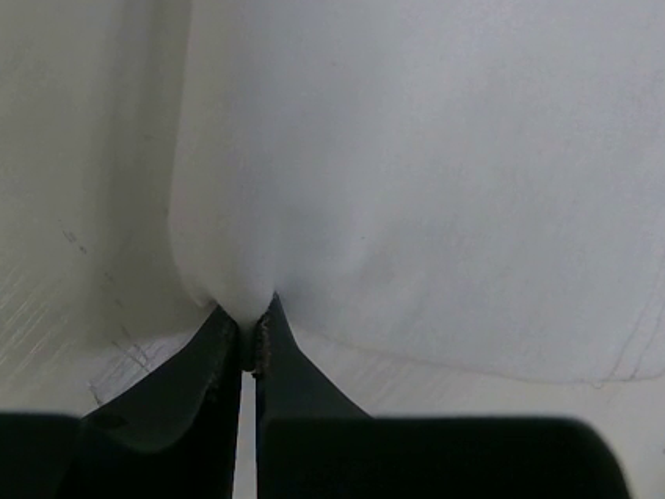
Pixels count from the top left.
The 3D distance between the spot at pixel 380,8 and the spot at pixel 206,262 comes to 2.7in.
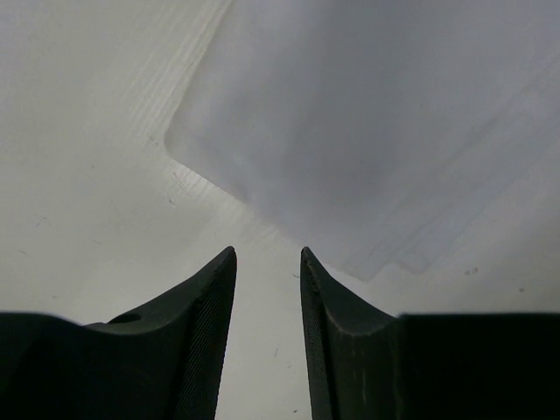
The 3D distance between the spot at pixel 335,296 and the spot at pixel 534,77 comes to 6.9in.
